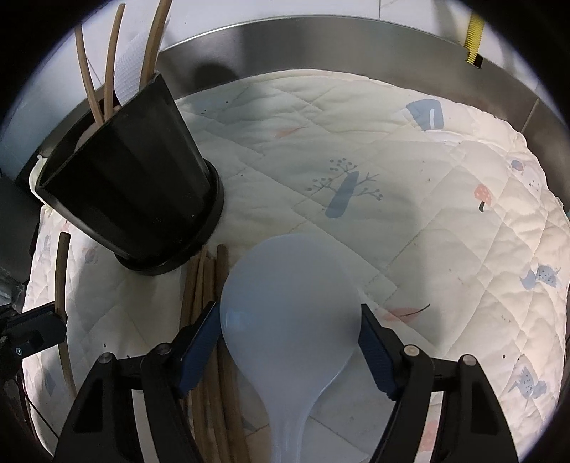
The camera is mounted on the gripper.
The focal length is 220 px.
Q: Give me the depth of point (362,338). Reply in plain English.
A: That's 9.6 cm.
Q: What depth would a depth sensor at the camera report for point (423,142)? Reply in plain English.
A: Maybe 16.6 cm.
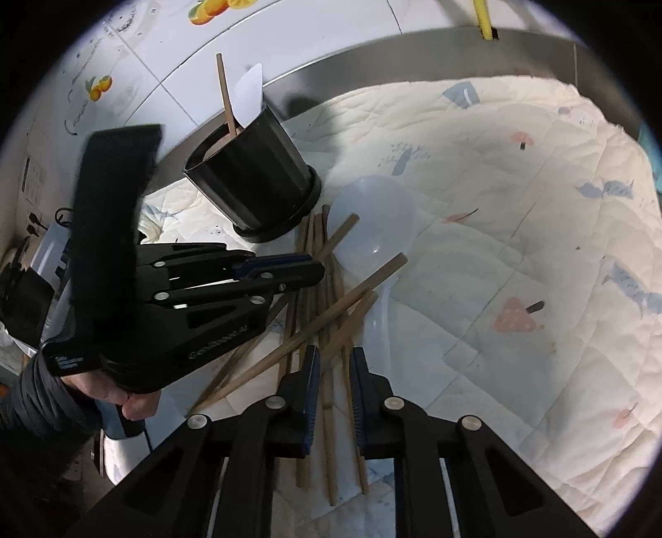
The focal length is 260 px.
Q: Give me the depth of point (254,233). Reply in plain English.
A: That's 25.2 cm.
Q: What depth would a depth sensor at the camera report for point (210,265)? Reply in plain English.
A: Maybe 15.6 cm.
